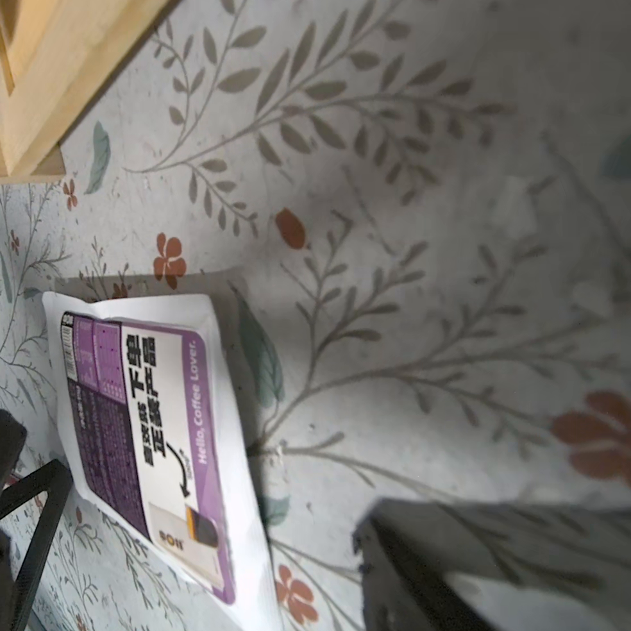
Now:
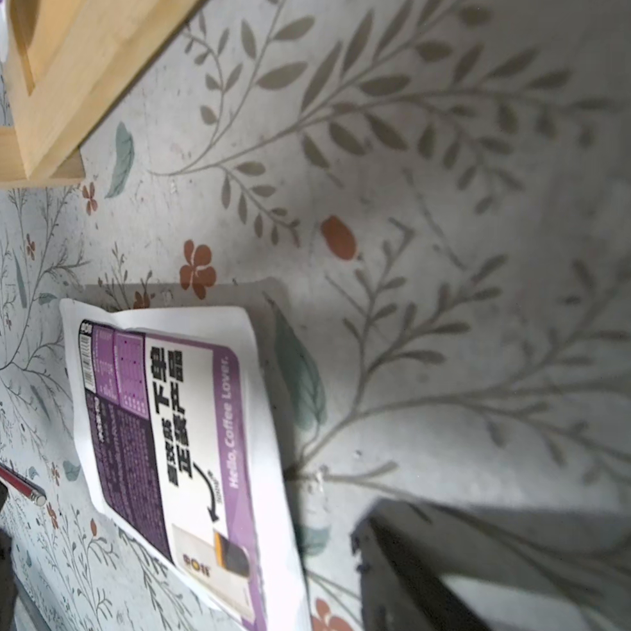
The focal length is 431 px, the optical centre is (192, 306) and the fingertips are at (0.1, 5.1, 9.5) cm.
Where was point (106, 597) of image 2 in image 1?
[92, 582]
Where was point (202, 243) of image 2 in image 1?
[173, 236]
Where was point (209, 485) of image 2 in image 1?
[180, 462]
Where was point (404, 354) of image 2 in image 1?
[348, 334]
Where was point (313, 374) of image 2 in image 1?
[272, 355]
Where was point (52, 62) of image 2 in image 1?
[30, 64]
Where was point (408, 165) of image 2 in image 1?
[346, 162]
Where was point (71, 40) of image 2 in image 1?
[46, 43]
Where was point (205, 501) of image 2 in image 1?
[177, 478]
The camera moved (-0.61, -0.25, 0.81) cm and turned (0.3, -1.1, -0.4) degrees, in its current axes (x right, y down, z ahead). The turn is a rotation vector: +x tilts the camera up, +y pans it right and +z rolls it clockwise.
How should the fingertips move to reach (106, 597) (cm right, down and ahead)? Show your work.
In image 1: (92, 582)
Lens distortion: small
With the camera's turn undone = (92, 582) rotated by (-0.3, 1.1, 0.4) degrees = (98, 583)
Parallax in y = 583 - 597 = -14 px
Pixels from centre = 583 - 306 = 277 px
Depth = (focal length · move down - pixels from centre · move ahead) / parallax = (431 · (-0.25) - 277 · 0.81) / (-14) = (-107.75 - 224.37) / (-14) = -332.12 / (-14) = 23.7 cm
Right of the camera ≈ -4.7 cm
Down from the camera ≈ 14.9 cm
Offset = (right, down, depth) - fingertips = (-4.7, 14.9, 23.7) - (0.1, 5.1, 9.5) = (-4.8, 9.8, 14.2) cm
Is that point where the fingertips would close? no
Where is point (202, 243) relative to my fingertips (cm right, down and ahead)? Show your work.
In image 1: (173, 236)
Lens distortion: small
With the camera's turn undone = (173, 236) rotated by (-0.3, 1.1, 0.4) degrees = (182, 238)
Parallax in x = 182 - 202 = -20 px
Pixels from centre = 182 - 192 = -10 px
Depth = (focal length · move right - pixels from centre · move ahead) / parallax = (431 · (-0.61) - (-10) · 0.81) / (-20) = (-262.91 - (-8.1)) / (-20) = -254.81 / (-20) = 12.7 cm
Right of the camera ≈ 0.3 cm
Down from the camera ≈ -1.7 cm
Offset = (right, down, depth) - fingertips = (0.3, -1.7, 12.7) - (0.1, 5.1, 9.5) = (0.2, -6.8, 3.2) cm
Is that point where the fingertips would close? no
